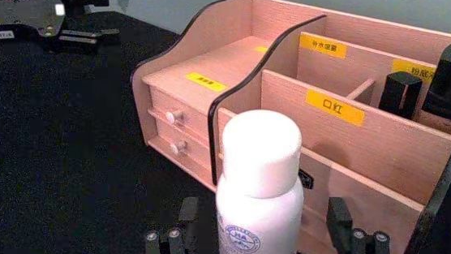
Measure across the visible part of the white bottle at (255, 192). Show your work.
Physical span: about 4.1 cm
Edge pixels: (216, 194), (303, 191)
Apparent span = sqrt((303 - 216)^2 + (194 - 191)^2) = 87 px
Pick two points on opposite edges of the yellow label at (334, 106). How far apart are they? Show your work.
Physical span: about 4.8 cm
Edge pixels: (307, 95), (363, 119)
Apparent span = sqrt((363 - 307)^2 + (119 - 95)^2) = 61 px
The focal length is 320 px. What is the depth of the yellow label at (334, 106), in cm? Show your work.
Depth = focal length * physical span / apparent span = 320 * 4.8 / 61 = 25.2 cm
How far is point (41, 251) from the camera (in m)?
0.248
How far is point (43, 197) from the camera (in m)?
0.295
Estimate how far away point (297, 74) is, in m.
0.339
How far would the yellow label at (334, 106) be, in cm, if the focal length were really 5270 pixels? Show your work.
Depth = focal length * physical span / apparent span = 5270 * 4.8 / 61 = 414.7 cm
